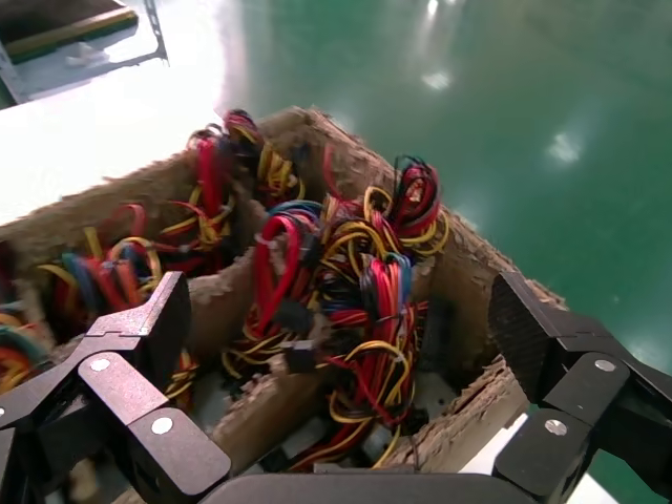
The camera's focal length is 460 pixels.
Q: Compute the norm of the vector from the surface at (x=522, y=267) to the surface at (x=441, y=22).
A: 1.59 m.
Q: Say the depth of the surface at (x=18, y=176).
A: 0.67 m.
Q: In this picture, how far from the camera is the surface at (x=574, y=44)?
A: 2.32 m.
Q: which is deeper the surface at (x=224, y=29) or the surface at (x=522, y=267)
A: The surface at (x=224, y=29).
